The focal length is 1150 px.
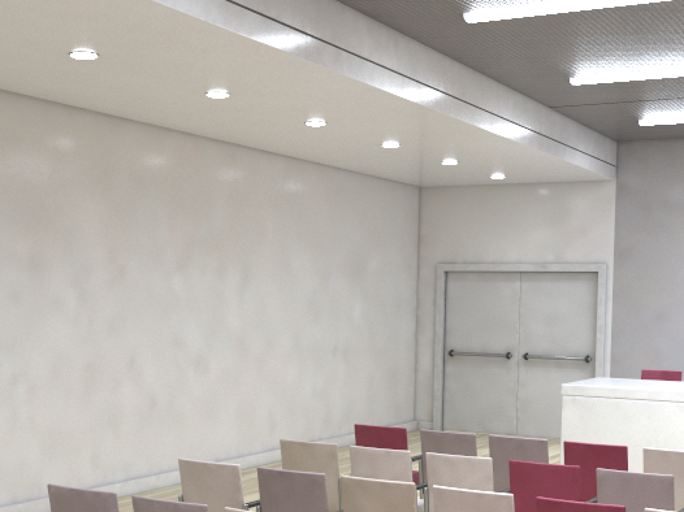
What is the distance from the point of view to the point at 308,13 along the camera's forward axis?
8010 millimetres

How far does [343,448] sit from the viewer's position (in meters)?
14.4

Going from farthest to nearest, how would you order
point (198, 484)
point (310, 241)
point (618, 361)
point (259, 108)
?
1. point (618, 361)
2. point (310, 241)
3. point (259, 108)
4. point (198, 484)

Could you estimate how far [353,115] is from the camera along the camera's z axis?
1032 cm

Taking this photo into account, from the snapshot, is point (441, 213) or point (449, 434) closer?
point (449, 434)

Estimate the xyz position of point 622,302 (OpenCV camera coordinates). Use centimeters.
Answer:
(366, 62, 1555)

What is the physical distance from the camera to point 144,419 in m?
10.9

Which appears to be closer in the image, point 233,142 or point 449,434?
point 449,434

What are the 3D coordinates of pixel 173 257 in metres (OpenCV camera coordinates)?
(-1.66, 0.02, 11.33)

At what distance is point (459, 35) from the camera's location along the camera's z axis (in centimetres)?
950

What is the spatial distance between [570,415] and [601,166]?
4.14m

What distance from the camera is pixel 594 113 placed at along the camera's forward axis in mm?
13369

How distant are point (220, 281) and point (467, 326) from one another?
5455 mm

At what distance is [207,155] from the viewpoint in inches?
468

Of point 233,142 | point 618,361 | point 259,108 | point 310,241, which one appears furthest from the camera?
point 618,361

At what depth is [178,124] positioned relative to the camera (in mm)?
10908

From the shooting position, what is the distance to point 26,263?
9.42m

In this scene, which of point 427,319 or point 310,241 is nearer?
point 310,241

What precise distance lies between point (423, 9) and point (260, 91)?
1.42 m

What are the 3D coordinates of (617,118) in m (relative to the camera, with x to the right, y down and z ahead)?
(3.13, -1.55, 13.73)

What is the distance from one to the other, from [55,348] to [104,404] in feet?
2.88

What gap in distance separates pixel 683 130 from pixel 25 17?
9.89 meters

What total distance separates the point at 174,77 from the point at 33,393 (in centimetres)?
295
